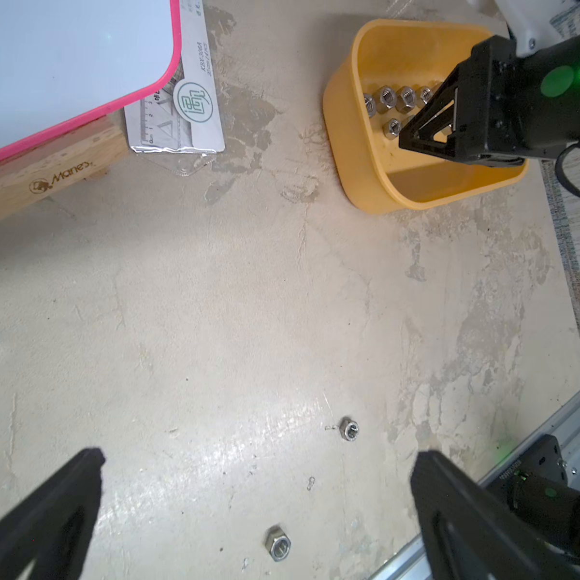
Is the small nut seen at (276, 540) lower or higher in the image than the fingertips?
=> lower
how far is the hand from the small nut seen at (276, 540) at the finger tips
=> 231 millimetres
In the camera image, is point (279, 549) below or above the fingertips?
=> below
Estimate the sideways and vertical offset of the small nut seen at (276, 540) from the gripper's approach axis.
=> right 10 millimetres and down 214 millimetres
